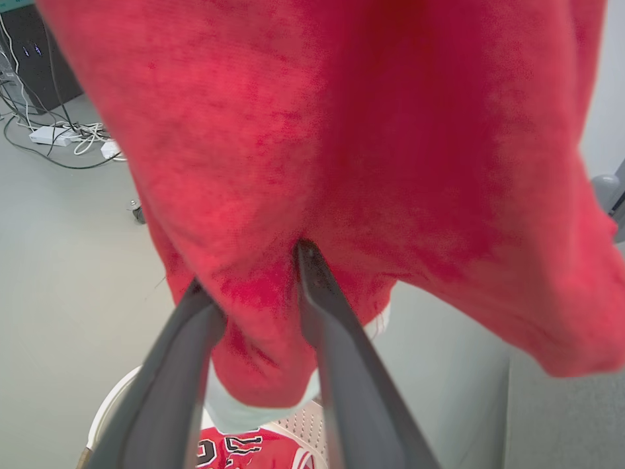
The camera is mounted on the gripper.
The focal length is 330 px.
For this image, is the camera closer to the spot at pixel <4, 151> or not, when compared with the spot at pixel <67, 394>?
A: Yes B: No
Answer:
B
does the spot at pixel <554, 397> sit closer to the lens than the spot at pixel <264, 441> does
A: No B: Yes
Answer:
B
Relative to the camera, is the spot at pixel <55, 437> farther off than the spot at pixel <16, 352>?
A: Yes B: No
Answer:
B
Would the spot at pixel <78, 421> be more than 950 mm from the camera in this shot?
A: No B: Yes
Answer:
A
